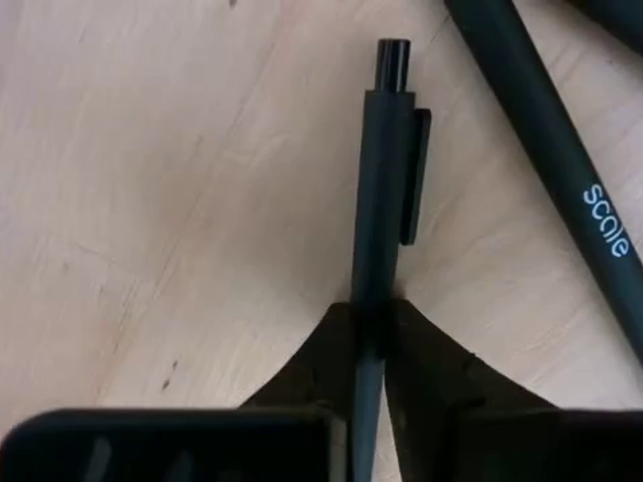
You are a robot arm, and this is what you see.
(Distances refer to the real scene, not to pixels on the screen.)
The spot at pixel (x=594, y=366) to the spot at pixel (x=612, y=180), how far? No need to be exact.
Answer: ~52 millimeters
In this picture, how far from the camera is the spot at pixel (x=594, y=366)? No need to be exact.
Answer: ~116 millimeters
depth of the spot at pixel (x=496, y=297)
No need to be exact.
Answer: ~109 millimeters
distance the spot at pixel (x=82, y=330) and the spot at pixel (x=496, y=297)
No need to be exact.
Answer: ~107 millimeters
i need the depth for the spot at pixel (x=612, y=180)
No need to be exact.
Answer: ~98 millimeters
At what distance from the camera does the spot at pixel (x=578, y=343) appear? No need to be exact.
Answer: ~114 millimeters
